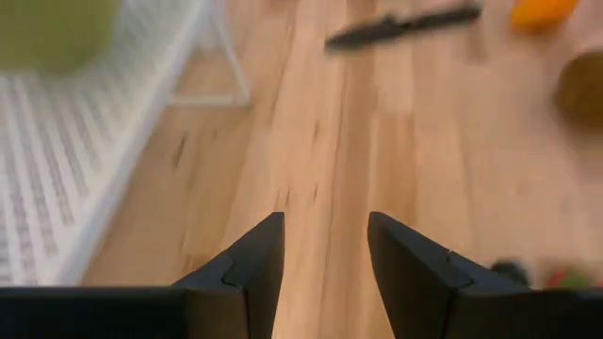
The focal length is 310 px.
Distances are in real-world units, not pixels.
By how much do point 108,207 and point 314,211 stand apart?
0.557 ft

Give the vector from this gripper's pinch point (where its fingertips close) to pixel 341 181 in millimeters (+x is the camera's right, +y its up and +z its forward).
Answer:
(27, 10, 189)

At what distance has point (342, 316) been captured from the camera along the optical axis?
0.780 ft

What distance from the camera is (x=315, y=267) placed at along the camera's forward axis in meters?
0.260

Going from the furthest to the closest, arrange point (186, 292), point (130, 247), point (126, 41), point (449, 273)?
point (130, 247) > point (126, 41) > point (449, 273) > point (186, 292)

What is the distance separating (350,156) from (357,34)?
0.181 m

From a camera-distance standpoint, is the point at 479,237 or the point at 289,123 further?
the point at 289,123

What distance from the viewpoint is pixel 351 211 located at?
0.922 ft

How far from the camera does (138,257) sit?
0.944 feet

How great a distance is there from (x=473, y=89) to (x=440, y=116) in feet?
0.174

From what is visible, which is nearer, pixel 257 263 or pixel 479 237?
pixel 257 263

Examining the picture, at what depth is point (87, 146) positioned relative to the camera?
180 millimetres

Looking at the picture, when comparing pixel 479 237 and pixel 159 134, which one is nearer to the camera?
pixel 479 237

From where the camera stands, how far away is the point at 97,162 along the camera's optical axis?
0.566 ft

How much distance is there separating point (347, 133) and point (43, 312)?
308 millimetres

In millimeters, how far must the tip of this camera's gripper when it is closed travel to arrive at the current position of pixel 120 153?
134

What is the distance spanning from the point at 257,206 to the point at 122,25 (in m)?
0.190

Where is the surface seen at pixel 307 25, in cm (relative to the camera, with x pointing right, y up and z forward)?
(0.6, 20.9, 43.3)

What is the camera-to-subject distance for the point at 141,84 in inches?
7.95

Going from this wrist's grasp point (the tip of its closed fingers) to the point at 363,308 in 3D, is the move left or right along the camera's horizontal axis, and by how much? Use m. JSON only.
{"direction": "right", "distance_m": 0.037}

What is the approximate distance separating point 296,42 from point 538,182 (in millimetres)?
323

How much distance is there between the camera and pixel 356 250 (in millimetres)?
263

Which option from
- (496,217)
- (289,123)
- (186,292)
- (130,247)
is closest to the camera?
(186,292)

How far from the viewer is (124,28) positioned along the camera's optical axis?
0.240 m

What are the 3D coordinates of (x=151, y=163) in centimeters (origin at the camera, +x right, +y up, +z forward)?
(-17.3, 1.0, 34.5)

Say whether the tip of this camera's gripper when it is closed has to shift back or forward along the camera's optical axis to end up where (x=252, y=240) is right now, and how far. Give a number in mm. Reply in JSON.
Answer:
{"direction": "back", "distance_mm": 30}

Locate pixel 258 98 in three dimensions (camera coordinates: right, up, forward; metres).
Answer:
(-0.055, 0.090, 0.372)
